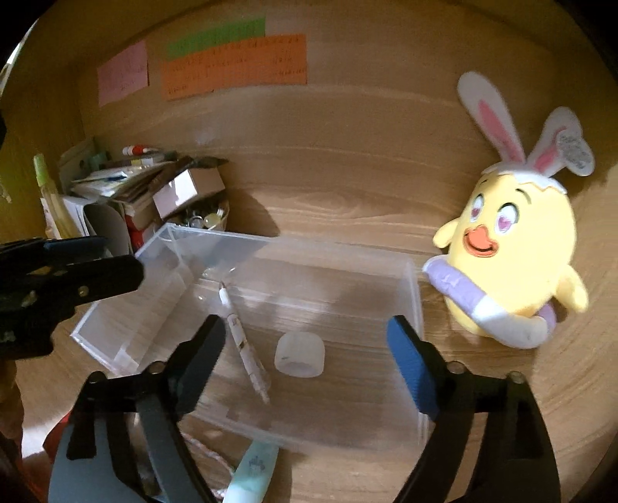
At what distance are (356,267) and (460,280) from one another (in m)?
0.10

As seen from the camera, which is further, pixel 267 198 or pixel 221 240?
pixel 267 198

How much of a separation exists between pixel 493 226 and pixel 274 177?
258mm

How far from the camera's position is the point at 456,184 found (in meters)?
0.24

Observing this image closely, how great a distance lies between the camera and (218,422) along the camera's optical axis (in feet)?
0.50

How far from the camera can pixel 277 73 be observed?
0.21m

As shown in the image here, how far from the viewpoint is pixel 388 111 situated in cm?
21.5

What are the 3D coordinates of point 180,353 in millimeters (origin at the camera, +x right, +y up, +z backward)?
(-48, -37, -78)

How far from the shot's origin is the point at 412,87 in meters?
0.19

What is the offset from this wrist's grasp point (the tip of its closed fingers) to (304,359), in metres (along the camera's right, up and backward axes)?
(-0.001, -0.040, -0.041)

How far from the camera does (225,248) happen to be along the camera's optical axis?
0.760 ft

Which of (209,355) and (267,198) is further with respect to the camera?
(267,198)

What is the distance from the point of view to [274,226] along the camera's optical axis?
0.34 metres

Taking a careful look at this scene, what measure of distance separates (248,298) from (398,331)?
18.8cm

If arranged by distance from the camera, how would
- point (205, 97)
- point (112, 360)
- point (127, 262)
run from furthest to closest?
1. point (205, 97)
2. point (112, 360)
3. point (127, 262)

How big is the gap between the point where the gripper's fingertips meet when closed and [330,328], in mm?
107

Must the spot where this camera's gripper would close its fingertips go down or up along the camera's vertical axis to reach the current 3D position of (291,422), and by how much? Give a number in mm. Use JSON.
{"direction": "down", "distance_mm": 94}

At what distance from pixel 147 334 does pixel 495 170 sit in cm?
38.8

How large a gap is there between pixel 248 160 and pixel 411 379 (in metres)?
0.30

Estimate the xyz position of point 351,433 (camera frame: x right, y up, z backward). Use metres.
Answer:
(0.037, -0.137, -0.148)

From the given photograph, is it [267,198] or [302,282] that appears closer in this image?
[302,282]

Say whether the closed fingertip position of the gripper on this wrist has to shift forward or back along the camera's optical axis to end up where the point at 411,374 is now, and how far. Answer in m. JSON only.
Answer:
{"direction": "back", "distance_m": 0.049}

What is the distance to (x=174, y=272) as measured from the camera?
25.2cm

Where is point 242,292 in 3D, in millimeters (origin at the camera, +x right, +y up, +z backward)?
(-70, -39, -261)

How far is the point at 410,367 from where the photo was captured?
8.3cm

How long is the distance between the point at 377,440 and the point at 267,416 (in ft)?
0.30

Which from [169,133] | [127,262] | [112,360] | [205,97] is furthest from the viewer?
[169,133]
